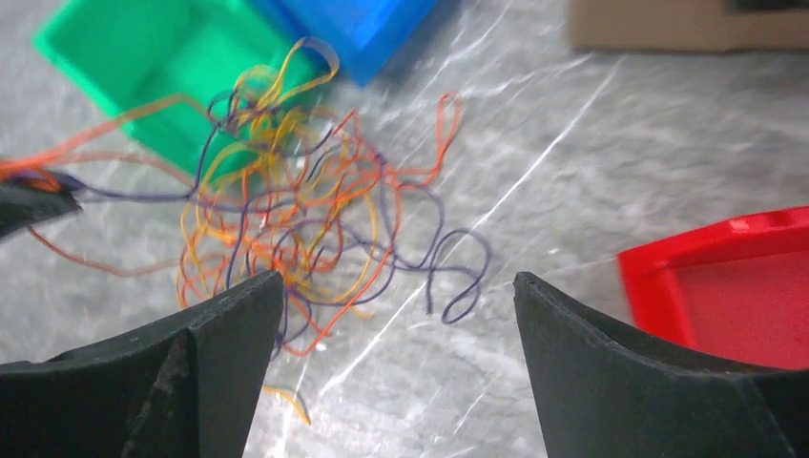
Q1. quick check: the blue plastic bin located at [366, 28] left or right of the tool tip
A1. Left.

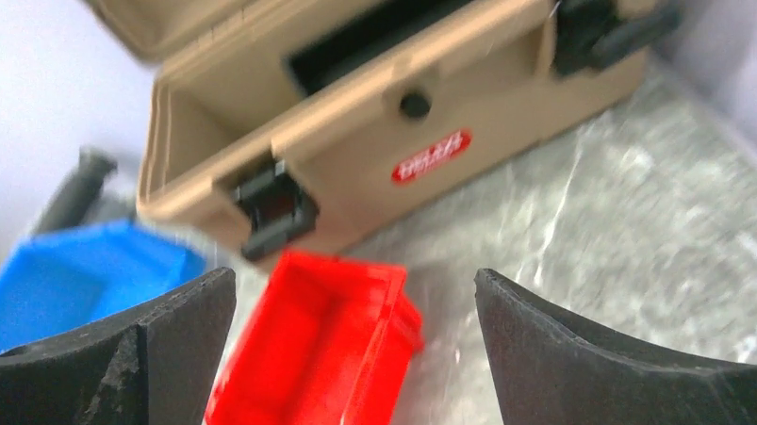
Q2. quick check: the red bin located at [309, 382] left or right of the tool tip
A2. Left.

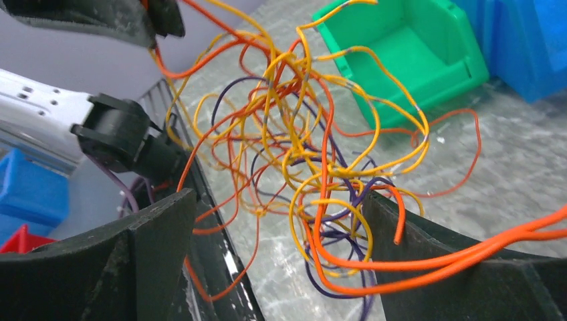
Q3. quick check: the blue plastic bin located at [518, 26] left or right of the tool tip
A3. Right.

